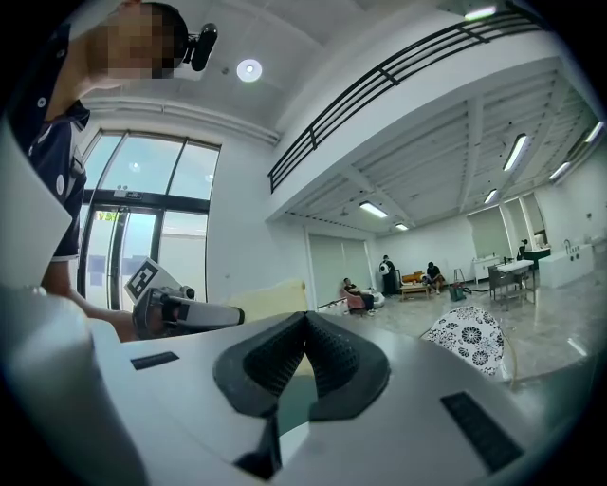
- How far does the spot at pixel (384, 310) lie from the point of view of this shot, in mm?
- Roughly 3414 millimeters from the viewpoint.
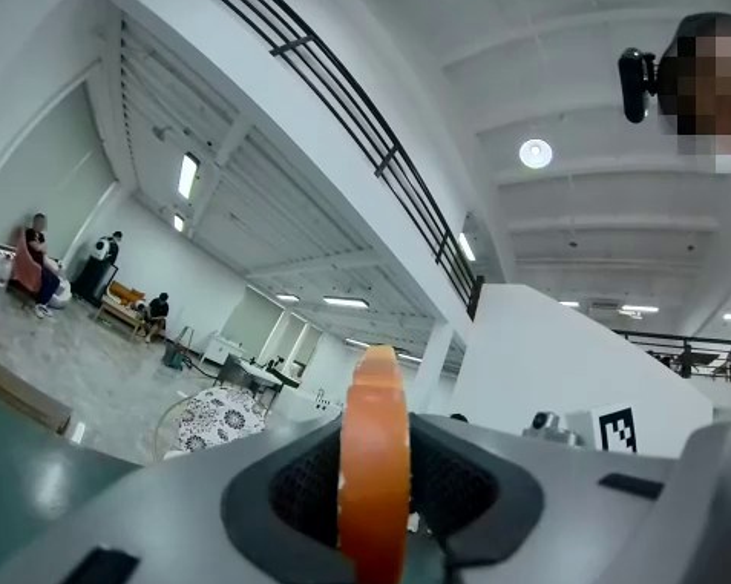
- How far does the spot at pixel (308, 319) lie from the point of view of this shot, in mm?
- Roughly 5978 millimeters from the viewpoint.
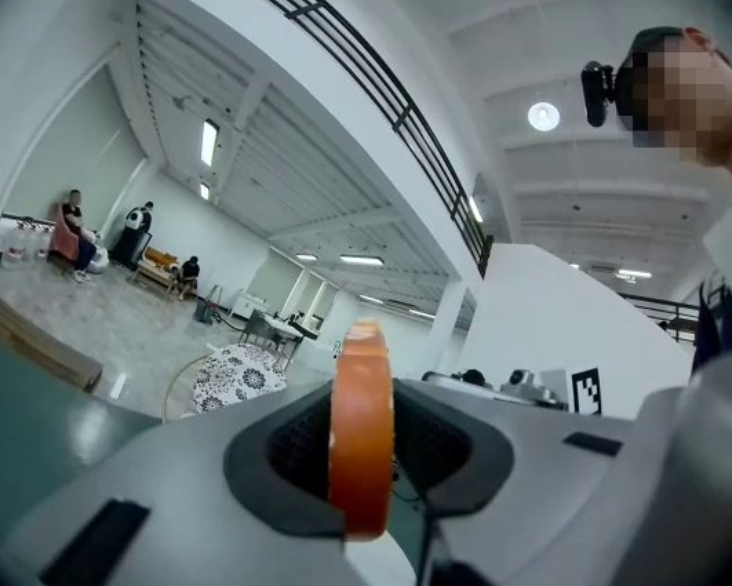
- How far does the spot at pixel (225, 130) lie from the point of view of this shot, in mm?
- Roughly 1929 millimeters from the viewpoint.
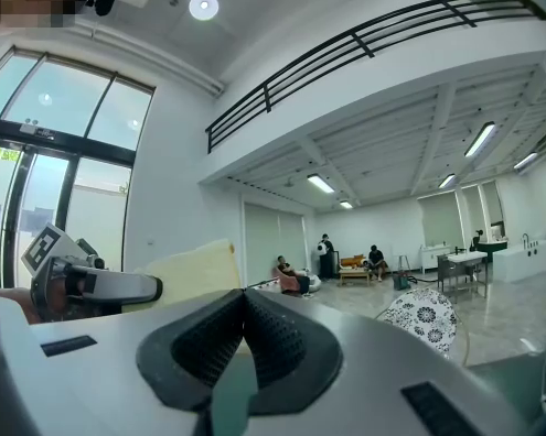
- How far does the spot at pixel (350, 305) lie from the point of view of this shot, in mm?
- Roughly 3177 millimeters from the viewpoint.
